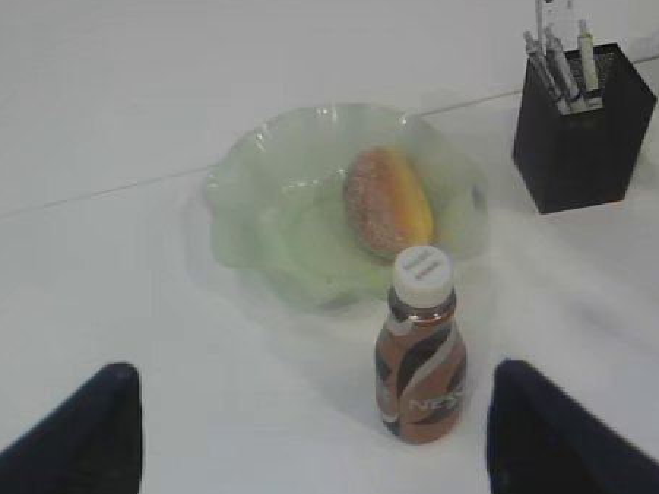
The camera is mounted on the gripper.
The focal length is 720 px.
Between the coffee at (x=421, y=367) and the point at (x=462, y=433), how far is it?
~4.1 inches

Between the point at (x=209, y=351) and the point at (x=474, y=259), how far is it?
~8.7 inches

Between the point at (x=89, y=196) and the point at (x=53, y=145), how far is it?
~3.5 inches

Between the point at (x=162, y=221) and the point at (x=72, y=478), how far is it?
~22.0 inches

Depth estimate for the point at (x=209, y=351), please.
~21.6 inches

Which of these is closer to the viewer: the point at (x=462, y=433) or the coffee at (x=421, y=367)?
the coffee at (x=421, y=367)

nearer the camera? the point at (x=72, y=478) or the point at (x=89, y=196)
the point at (x=72, y=478)

